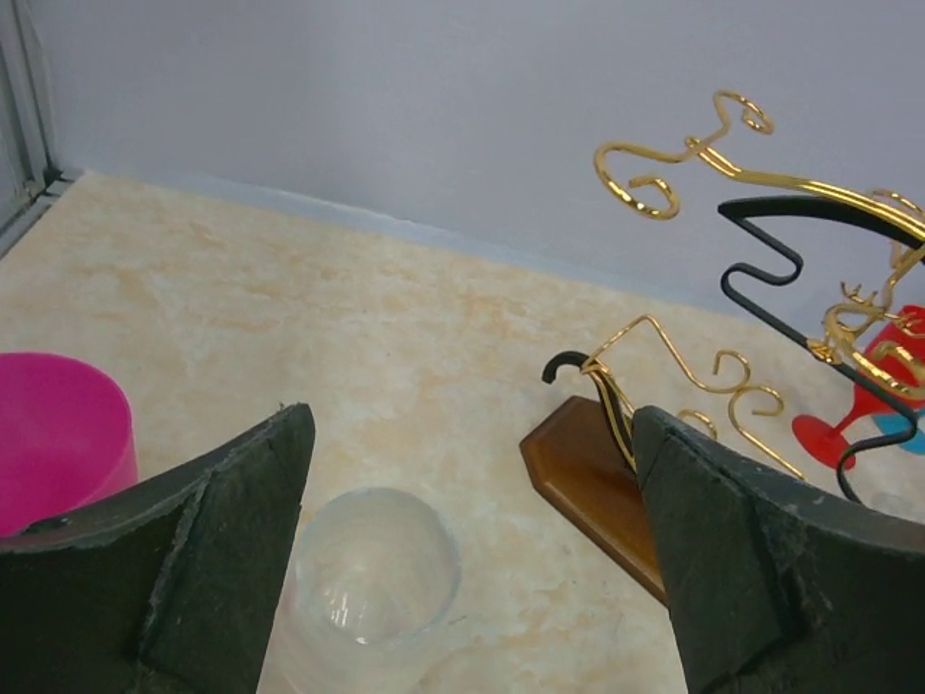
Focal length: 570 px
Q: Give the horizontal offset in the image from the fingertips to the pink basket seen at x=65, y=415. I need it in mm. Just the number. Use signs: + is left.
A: +172
